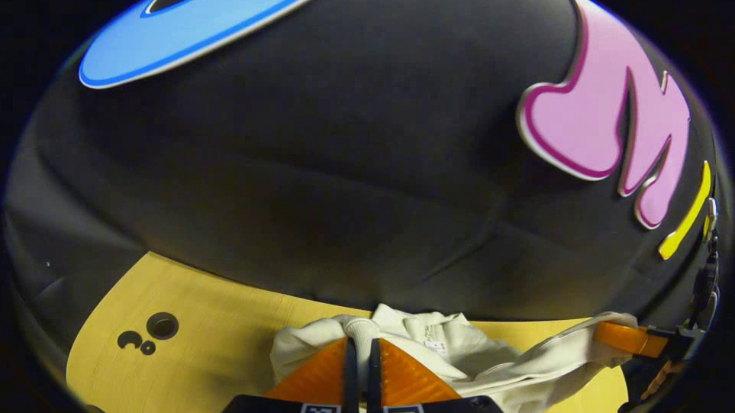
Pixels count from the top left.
**Need the farther of the surface at <172, 201> and the surface at <479, 79> from the camera.
Options: the surface at <479, 79> | the surface at <172, 201>**
the surface at <172, 201>

**I want to know how far the surface at <183, 108> is from the camera.
Options: 5.0 inches | 2.5 inches**
5.0 inches

**How distant is the surface at <498, 281> from the surface at <367, 248>?
Options: 6.6 inches | 4.4 inches**
6.6 inches

**depth from camera for the surface at <367, 248>
Options: 13.1 inches | 8.8 inches**
8.8 inches

**Could you estimate how far the surface at <561, 273> is from the camera?
Options: 6.2 inches | 4.3 inches | 9.1 inches**
9.1 inches

**Camera-to-surface at <488, 111> range?
Options: 8.0 inches | 4.9 inches**
4.9 inches

**Distance from the surface at <183, 108> to the surface at <488, 111>?
Options: 11.8 inches | 8.1 inches | 5.5 inches | 3.7 inches**
8.1 inches

**Determine the distance from the surface at <479, 79> to the surface at <561, 273>.
Options: 11.1 inches | 17.5 inches | 27.5 inches**
11.1 inches

